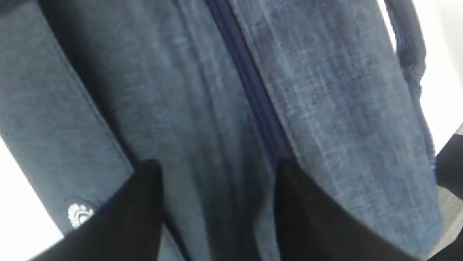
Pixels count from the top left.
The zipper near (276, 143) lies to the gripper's right.
